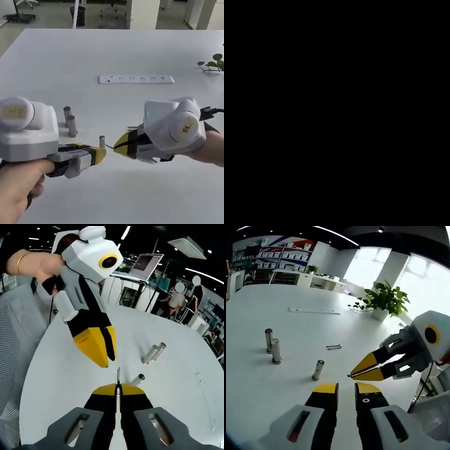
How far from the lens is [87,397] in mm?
166

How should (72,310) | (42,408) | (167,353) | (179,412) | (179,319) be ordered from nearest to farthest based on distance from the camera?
1. (72,310)
2. (42,408)
3. (179,412)
4. (167,353)
5. (179,319)

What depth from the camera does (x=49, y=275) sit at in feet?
0.36

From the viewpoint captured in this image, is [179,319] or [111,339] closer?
[111,339]

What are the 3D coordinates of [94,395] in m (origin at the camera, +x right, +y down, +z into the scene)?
(-0.016, 0.051, 0.076)

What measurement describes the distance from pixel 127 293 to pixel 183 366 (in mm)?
2520

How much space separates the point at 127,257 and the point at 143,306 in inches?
146.49

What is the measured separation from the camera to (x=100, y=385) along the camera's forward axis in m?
0.19

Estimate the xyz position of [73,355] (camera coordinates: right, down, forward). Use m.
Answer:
(-0.096, 0.043, 0.232)

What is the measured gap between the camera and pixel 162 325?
1.711ft

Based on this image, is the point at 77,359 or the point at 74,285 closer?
the point at 74,285

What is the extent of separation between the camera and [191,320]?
8.210 feet

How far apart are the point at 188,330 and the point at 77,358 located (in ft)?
2.81

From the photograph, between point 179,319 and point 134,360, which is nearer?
point 134,360

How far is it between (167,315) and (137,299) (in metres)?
1.75

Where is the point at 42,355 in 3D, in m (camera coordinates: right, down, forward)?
(-0.174, 0.042, 0.200)

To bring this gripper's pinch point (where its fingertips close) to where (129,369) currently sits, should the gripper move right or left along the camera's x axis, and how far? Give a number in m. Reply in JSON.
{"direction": "right", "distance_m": 0.038}

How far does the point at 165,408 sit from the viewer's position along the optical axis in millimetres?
174

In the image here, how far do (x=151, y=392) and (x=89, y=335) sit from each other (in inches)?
8.34

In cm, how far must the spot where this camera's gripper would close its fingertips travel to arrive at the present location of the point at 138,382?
6.2

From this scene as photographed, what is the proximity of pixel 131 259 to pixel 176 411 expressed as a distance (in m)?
5.53

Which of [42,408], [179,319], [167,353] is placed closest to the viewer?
[42,408]

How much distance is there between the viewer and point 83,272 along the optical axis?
0.11m

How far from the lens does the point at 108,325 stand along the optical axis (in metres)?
0.14

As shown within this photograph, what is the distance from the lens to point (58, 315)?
33.9cm

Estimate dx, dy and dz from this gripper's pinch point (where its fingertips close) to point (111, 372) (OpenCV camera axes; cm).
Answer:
(-0.8, 1.7, 10.2)

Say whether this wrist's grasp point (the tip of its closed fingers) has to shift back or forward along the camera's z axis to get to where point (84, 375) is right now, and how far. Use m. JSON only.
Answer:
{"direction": "forward", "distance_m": 0.077}
